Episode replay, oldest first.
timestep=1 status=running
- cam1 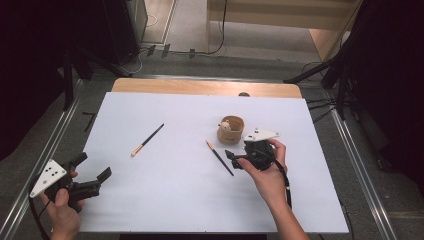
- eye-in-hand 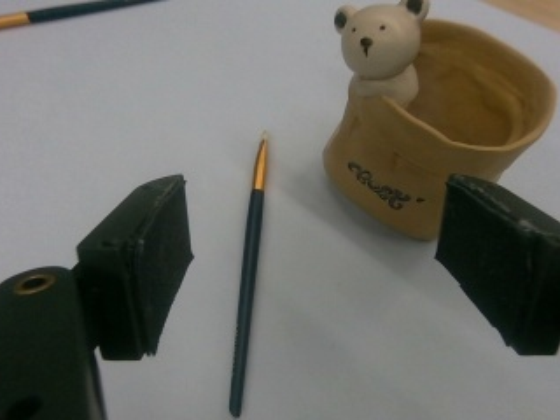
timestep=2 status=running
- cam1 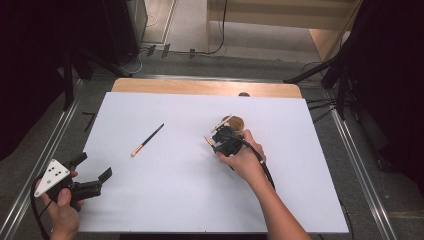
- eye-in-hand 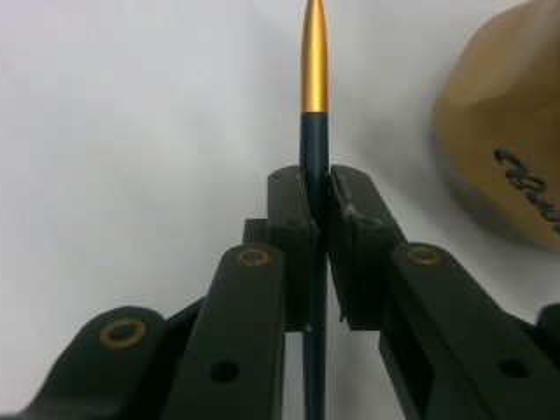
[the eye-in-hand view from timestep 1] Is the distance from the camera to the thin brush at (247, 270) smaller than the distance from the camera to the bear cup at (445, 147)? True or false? False.
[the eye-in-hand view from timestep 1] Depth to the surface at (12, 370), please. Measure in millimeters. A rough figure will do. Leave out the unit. 51
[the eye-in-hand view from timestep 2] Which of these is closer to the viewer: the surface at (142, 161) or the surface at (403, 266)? surface at (403, 266)
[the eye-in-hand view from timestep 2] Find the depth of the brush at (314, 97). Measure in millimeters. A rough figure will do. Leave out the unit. 102
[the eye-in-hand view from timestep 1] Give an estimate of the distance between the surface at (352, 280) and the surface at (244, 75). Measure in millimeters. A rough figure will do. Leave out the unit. 158
